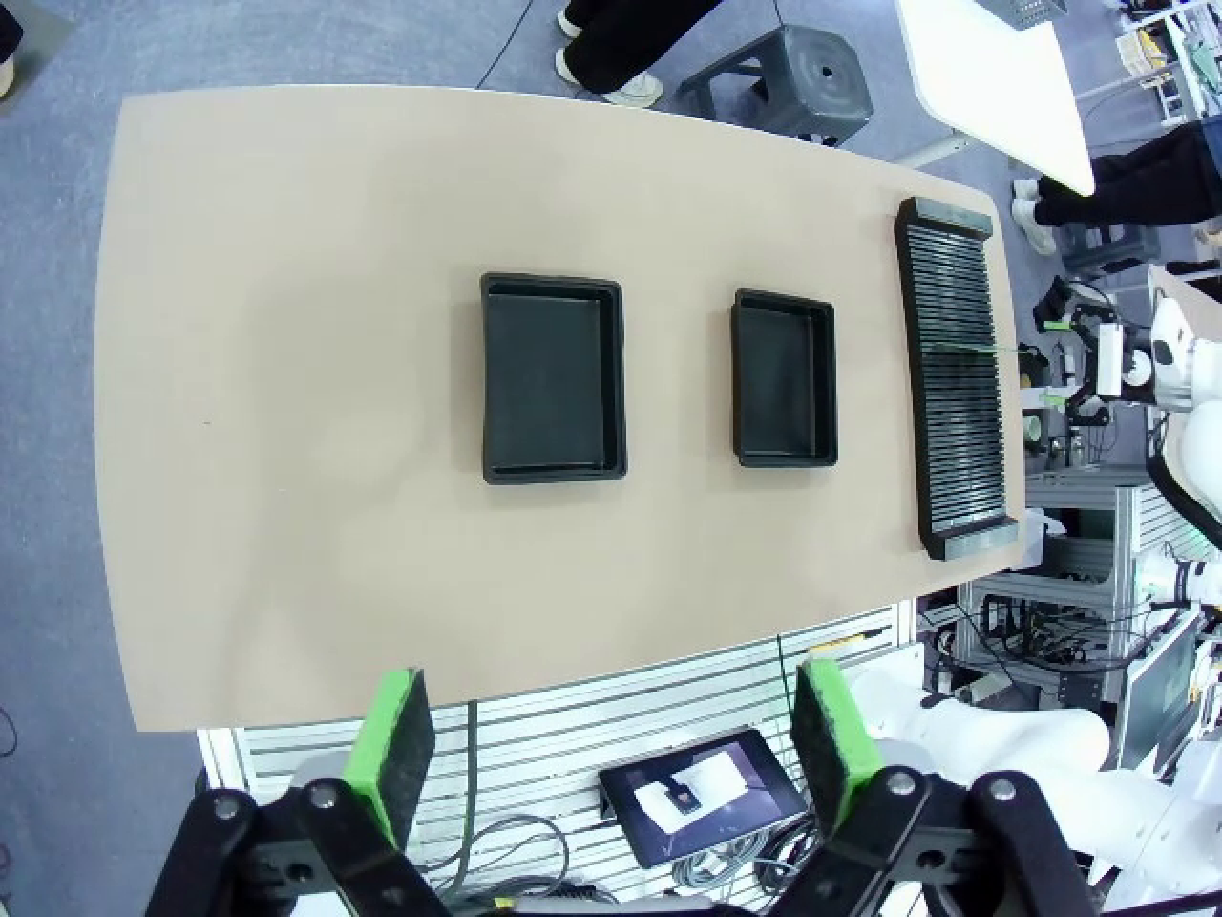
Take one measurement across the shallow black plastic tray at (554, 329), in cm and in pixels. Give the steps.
Physical size ~ 12.9 cm
Opposite edges: (486, 379), (622, 377)
Apparent size = sqrt((622 - 486)**2 + (379 - 377)**2) = 136 px
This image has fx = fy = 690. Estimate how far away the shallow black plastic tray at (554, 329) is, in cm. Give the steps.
Distance from the camera = focal length * physical size / apparent size = 690 * 12.9 / 136 = 65.4 cm
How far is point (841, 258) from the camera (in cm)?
79.9
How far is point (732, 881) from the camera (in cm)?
91.1
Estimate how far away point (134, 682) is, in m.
0.49
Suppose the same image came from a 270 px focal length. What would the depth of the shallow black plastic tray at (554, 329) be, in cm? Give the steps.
Distance from the camera = focal length * physical size / apparent size = 270 * 12.9 / 136 = 25.6 cm
